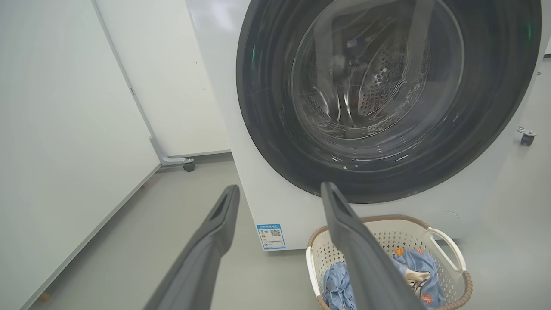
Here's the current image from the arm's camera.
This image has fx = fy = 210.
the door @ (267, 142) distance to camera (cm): 41.6
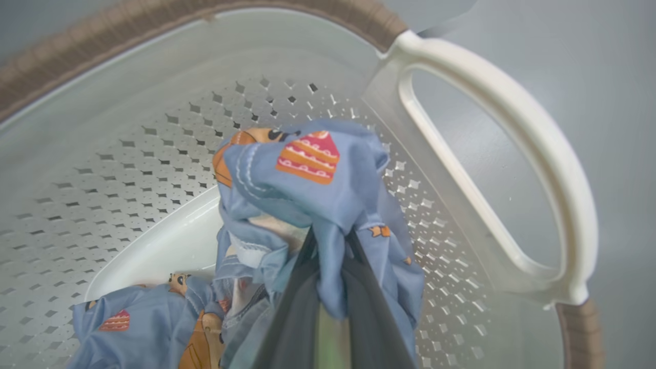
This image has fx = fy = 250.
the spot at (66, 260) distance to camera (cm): 15.2
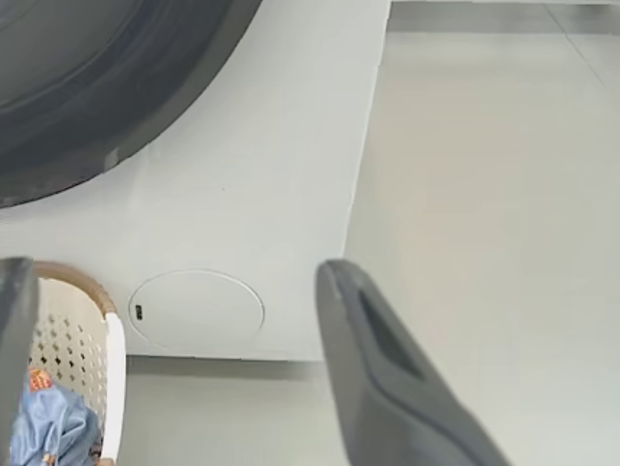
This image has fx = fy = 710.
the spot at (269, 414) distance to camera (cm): 58.0
